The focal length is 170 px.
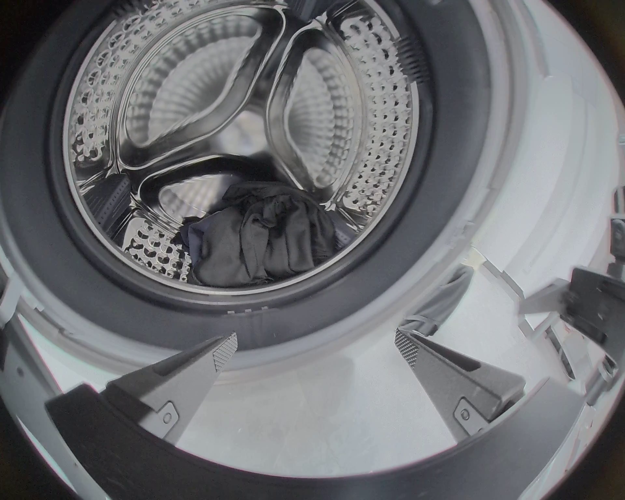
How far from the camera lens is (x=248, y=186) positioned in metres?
0.217

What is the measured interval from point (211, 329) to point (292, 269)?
0.120 m

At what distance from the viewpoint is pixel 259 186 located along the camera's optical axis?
8.49 inches

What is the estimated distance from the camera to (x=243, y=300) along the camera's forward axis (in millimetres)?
183

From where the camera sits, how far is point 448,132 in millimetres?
89

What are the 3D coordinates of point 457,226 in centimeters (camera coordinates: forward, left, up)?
(12.2, -13.1, 2.1)

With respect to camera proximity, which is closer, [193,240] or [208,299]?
[208,299]

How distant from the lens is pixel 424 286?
19.3 centimetres

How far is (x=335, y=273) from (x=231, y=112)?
0.291 m

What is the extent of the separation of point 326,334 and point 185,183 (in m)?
0.347

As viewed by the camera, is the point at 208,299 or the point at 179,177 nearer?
the point at 208,299

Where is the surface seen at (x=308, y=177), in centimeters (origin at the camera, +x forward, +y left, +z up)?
(34.0, 0.9, 15.1)

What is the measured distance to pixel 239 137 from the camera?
9.38 inches

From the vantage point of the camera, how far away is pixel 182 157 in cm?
22.8

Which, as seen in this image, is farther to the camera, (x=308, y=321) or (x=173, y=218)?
(x=173, y=218)

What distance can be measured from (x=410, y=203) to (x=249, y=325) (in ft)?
0.679

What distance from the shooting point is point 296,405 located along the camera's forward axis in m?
0.320

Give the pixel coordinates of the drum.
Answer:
(364, 130)
